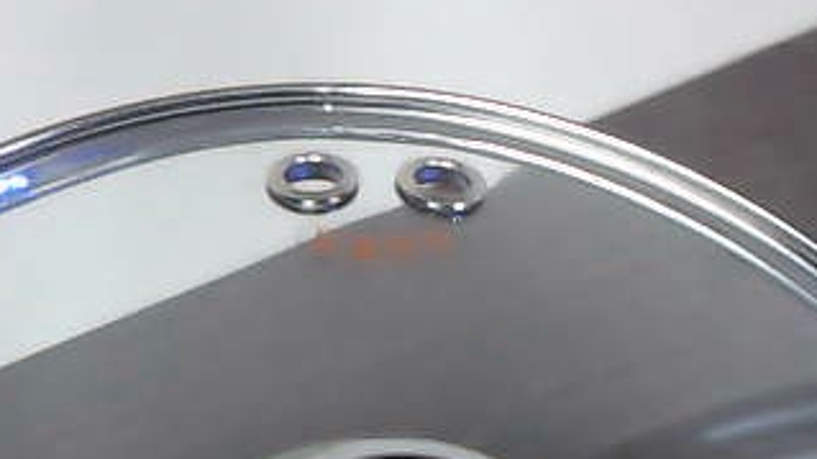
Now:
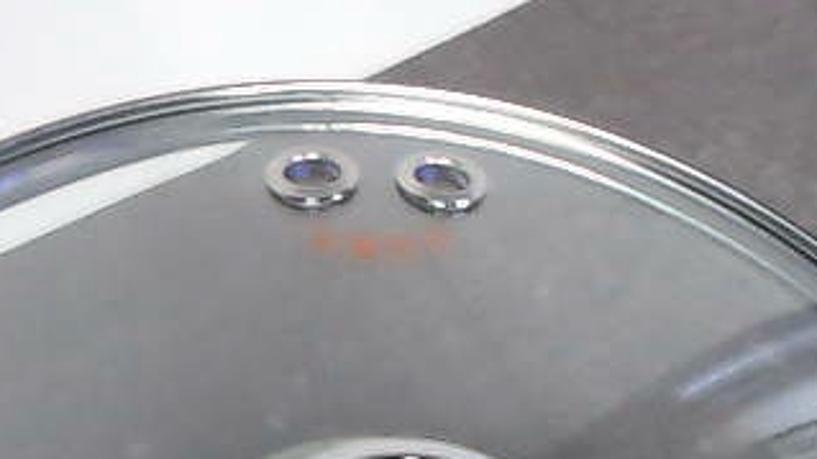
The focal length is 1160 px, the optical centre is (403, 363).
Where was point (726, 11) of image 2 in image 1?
out of view
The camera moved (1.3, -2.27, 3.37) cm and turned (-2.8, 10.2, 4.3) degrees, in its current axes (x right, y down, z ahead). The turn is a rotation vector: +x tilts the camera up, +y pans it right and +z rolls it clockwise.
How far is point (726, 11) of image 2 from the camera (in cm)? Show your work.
Match in image 1: out of view, so can't triangulate
Depth ≈ 83.1 cm
